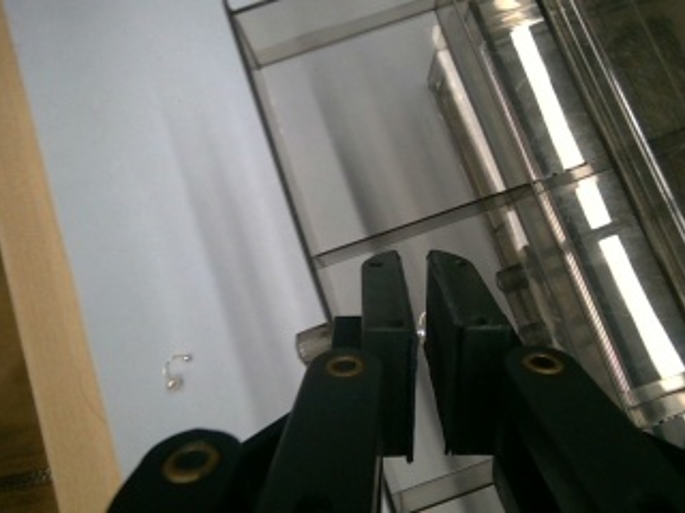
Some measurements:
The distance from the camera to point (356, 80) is 230 millimeters.
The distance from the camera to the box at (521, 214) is 169 millimeters.
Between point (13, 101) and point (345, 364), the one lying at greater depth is point (13, 101).
